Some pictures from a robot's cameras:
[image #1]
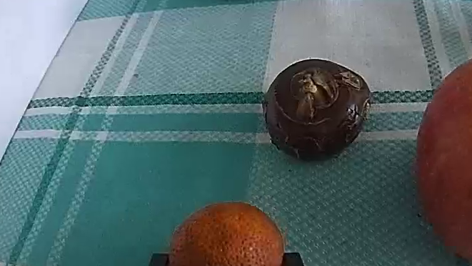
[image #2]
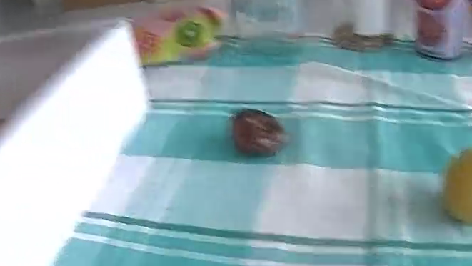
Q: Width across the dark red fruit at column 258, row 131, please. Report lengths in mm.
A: 42 mm
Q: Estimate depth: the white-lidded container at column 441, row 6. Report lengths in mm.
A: 400 mm
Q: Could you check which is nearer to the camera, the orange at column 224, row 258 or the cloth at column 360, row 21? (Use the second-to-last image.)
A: the orange
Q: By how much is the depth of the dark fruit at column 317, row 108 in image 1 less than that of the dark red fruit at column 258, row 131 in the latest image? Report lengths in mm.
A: 171 mm
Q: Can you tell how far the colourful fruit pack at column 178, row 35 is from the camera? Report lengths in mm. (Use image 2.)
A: 509 mm
